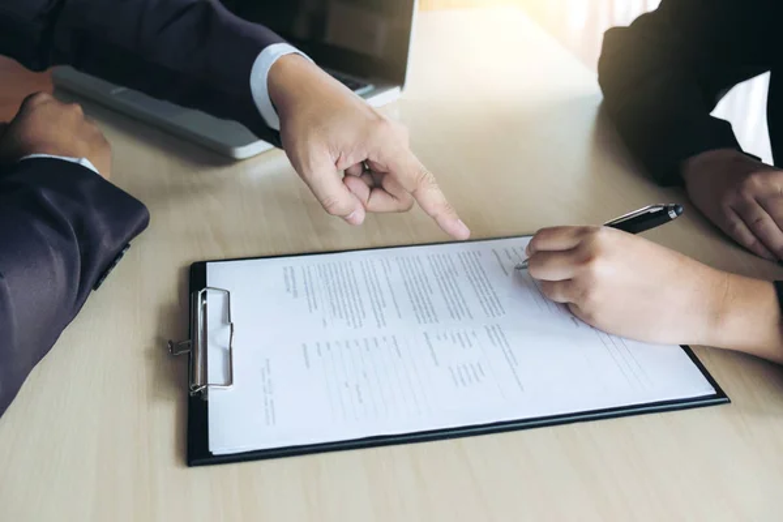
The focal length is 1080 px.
What is the longest measurement of the black clipboard at (427, 436)? Reply in plain English.

I'd put the black clipboard at (427, 436) at 30.2 centimeters.

How much length does the white paper document have? Reply in plain English.

Looks like 28.2 centimeters.

For the black pen at (638, 221) and the black clipboard at (427, 436), whose distance to the camera is larger? Reply in plain English.

Farther: the black pen

